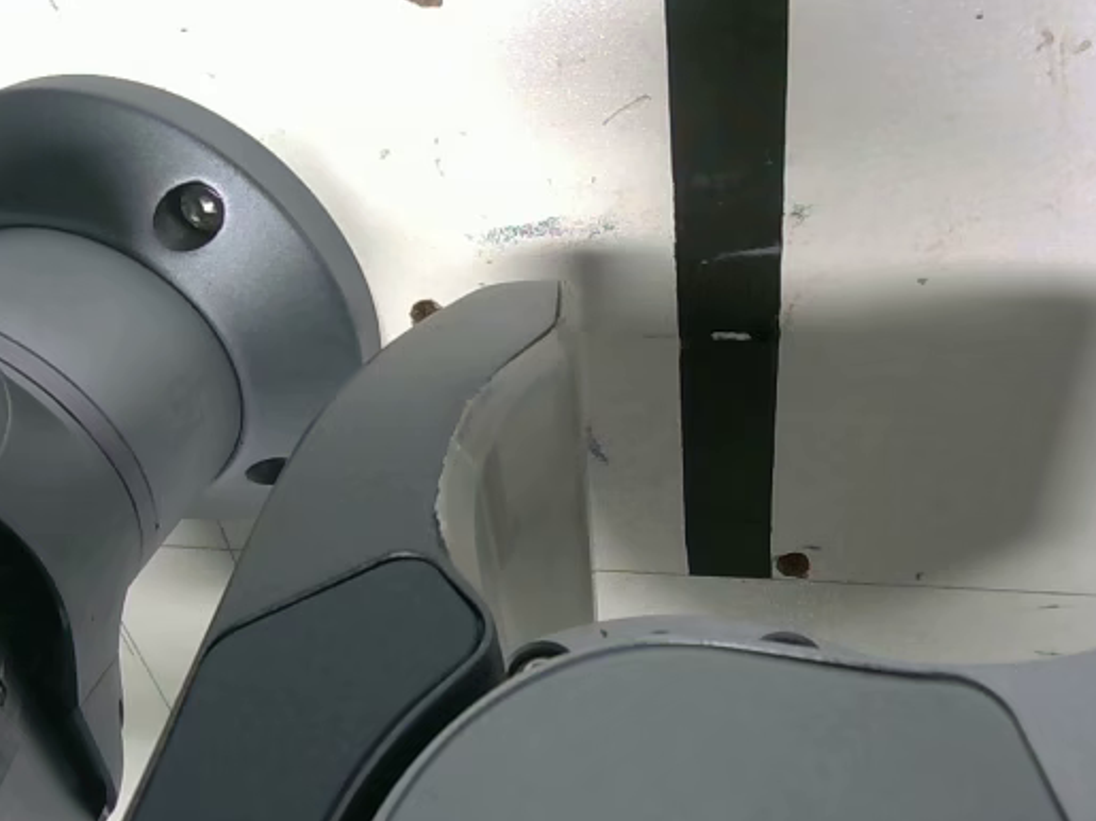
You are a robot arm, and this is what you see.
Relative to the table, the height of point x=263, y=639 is 4.2 inches.
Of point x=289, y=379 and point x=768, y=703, point x=768, y=703 is higher.
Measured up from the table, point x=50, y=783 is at 3.6 inches.
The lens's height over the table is 5.8 inches.
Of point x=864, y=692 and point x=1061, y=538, point x=1061, y=538 is lower.
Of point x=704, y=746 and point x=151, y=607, point x=151, y=607 is lower.
